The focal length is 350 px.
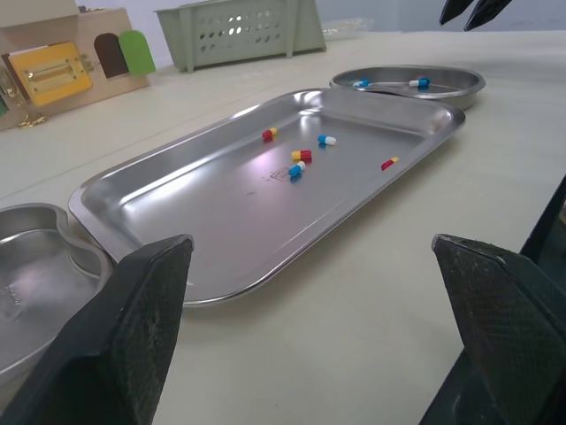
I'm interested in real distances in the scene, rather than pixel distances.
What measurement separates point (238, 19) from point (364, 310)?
649 mm

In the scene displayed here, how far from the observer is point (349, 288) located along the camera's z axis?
0.186 m

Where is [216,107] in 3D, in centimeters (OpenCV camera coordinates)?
(-9.5, -14.7, 48.5)

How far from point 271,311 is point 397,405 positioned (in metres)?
0.072

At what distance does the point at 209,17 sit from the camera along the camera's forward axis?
651mm

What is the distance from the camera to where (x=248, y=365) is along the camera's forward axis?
0.156 meters

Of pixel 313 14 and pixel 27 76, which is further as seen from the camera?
pixel 313 14

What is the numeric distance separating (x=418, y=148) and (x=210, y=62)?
0.569 metres

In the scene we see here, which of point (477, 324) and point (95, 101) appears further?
point (95, 101)

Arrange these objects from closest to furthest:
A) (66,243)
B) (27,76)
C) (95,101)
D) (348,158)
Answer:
1. (66,243)
2. (348,158)
3. (27,76)
4. (95,101)

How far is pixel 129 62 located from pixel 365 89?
44.5 cm

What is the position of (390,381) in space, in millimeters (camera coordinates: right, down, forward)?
(44, 69, 142)

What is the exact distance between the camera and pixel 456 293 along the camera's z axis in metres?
0.090

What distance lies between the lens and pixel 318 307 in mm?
178

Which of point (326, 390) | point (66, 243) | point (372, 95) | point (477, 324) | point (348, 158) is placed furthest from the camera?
point (372, 95)

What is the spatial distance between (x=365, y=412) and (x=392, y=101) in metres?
0.292

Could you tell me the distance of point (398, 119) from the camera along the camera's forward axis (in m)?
0.341

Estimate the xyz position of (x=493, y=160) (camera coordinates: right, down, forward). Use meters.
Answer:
(0.165, -0.041, 0.272)

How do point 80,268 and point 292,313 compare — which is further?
point 80,268

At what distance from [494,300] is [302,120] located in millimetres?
345

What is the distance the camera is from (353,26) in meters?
0.808

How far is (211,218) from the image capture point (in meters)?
0.258

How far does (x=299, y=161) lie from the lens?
0.317m
